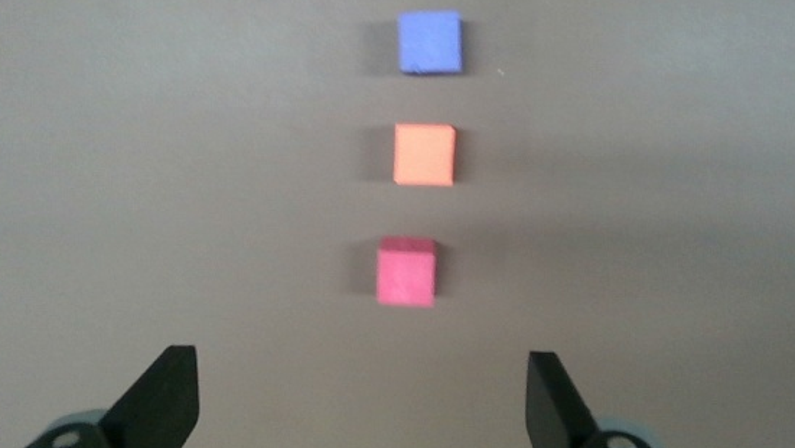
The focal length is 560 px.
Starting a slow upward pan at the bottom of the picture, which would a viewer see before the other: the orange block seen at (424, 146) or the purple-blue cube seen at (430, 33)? The orange block.
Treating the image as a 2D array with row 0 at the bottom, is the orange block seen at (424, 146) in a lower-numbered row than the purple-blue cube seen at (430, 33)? Yes.
